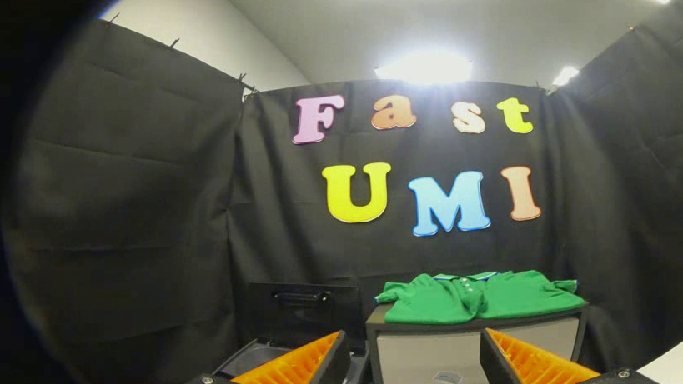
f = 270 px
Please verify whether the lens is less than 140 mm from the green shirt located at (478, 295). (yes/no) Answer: no
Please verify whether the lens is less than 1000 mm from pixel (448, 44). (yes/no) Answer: no
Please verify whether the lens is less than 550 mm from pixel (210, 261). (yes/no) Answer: no
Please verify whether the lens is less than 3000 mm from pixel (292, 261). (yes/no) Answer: yes
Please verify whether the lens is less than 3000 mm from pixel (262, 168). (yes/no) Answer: yes
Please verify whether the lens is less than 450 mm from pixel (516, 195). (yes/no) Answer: no
